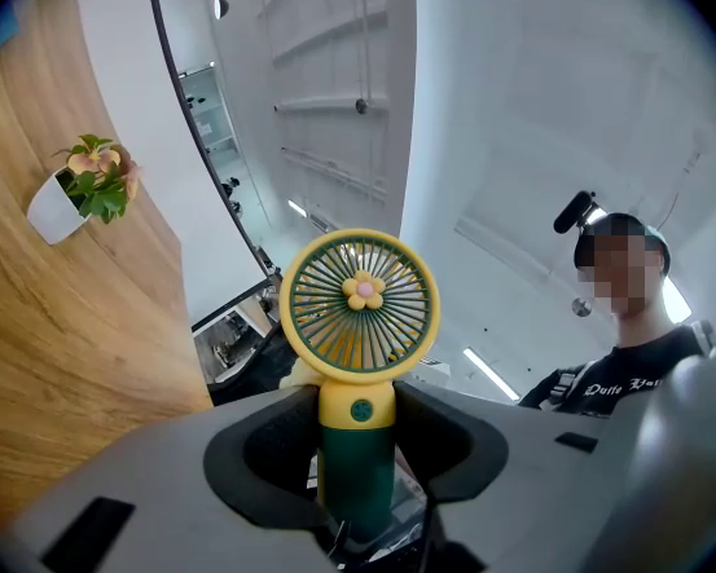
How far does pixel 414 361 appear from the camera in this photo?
0.276 ft

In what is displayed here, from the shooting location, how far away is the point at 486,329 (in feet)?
10.550

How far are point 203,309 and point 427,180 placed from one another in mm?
1976

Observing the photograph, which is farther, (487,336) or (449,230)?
(487,336)

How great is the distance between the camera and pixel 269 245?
5.559 m

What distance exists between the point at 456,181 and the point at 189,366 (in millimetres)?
2591

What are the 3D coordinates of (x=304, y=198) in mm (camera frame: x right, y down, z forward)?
(-1534, -2581, 5337)

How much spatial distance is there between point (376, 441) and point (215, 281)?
1.037 metres

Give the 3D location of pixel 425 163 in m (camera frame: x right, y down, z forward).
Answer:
(0.566, -1.031, 1.450)

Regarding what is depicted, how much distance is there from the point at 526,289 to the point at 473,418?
325.6 centimetres

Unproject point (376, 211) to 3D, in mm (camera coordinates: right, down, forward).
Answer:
(363, -1495, 3754)

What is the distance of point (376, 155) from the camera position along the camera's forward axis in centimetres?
295.8

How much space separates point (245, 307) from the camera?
1264 millimetres

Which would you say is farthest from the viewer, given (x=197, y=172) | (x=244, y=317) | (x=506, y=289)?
(x=506, y=289)

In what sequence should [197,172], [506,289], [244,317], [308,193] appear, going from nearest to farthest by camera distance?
1. [197,172]
2. [244,317]
3. [506,289]
4. [308,193]

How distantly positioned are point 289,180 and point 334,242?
6.361m

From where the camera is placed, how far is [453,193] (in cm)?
209.0

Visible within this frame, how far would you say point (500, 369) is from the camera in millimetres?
3294

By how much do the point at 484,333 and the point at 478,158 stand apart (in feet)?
9.556

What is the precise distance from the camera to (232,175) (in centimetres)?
430.1

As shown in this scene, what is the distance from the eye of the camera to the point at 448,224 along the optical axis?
2.548 m

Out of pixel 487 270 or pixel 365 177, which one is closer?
pixel 487 270

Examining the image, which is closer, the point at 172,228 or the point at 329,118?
the point at 172,228
